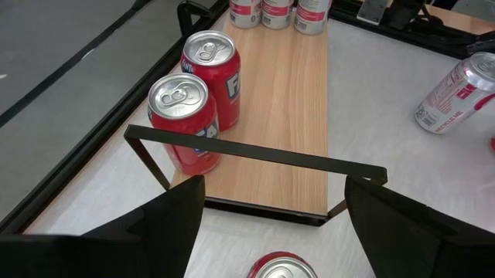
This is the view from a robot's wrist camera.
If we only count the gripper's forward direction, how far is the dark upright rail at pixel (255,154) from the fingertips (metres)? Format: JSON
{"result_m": 0.073}
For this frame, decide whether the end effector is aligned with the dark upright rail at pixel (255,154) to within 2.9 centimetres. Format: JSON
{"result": true}
